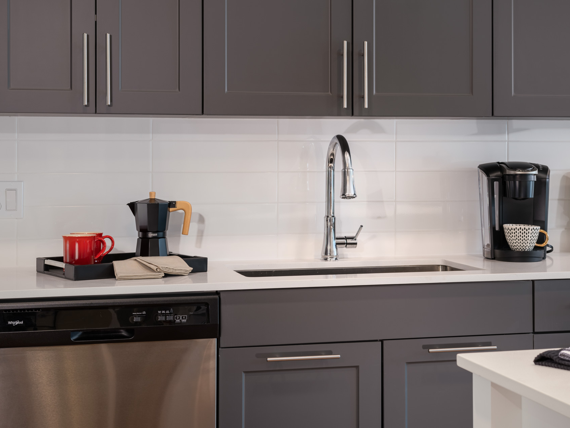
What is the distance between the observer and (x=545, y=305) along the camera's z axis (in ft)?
5.65

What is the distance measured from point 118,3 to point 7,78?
44cm

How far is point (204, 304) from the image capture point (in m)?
1.54

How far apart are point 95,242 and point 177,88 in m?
0.60

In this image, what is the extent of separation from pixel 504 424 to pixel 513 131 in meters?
1.79

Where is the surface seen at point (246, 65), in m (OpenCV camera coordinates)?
(-0.13, -0.51, 1.82)

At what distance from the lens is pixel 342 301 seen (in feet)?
5.33

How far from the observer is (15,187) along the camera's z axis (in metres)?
1.99

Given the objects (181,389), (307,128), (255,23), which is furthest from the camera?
(307,128)

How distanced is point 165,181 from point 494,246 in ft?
4.35

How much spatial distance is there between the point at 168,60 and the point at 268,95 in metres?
0.36

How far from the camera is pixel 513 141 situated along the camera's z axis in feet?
7.54

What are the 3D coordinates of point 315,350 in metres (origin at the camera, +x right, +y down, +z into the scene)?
(0.09, 0.42, 1.61)

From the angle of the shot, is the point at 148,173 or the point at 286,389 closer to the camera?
the point at 286,389

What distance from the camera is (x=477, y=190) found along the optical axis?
90.5 inches

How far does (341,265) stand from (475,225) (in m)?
0.66

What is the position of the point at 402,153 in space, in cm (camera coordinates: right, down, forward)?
(50, -26, 223)

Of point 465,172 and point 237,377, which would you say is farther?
point 465,172

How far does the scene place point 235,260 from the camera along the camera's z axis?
2.13 m

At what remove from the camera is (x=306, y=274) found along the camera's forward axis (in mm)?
2075

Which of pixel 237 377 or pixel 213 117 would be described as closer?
pixel 237 377

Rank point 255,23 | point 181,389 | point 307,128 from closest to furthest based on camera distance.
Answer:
point 181,389
point 255,23
point 307,128

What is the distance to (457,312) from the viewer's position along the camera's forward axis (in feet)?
5.52
